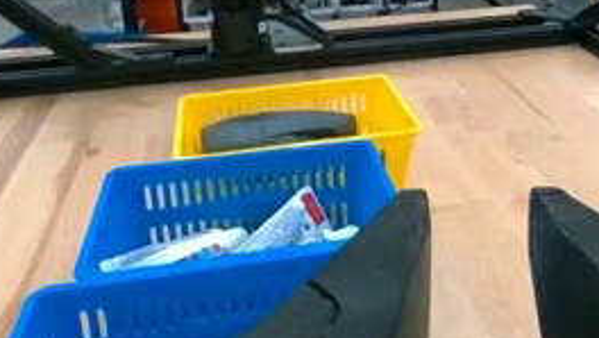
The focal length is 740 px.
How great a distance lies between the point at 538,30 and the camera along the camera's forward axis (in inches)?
30.01

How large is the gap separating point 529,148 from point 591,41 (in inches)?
10.55

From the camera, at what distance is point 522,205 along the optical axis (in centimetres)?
47.0

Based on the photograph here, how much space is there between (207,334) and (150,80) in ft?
1.451

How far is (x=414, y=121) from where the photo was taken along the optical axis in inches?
18.41

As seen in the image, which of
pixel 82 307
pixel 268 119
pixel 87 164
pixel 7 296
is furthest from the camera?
pixel 87 164

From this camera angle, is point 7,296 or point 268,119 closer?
point 7,296

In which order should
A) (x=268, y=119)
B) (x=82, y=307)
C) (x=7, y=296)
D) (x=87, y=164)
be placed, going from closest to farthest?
(x=82, y=307) < (x=7, y=296) < (x=268, y=119) < (x=87, y=164)

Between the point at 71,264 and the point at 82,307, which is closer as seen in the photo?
the point at 82,307

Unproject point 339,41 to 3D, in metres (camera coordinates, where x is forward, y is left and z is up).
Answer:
(0.794, -0.045, 0.139)

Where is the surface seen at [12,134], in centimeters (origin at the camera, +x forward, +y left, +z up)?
(65.3, 23.6, 3.1)

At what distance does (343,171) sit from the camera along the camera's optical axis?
44.6cm

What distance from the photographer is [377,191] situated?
0.407m

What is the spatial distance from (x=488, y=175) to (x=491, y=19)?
1.138ft

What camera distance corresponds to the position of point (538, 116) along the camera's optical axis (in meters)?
0.597

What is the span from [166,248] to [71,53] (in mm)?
402

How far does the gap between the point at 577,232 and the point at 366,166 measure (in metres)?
0.346

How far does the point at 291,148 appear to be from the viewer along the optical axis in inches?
17.34

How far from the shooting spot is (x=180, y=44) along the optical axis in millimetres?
814

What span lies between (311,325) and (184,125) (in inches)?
18.33

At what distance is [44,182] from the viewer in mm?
565

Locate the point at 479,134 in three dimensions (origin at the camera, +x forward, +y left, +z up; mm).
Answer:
(575, -145, 27)
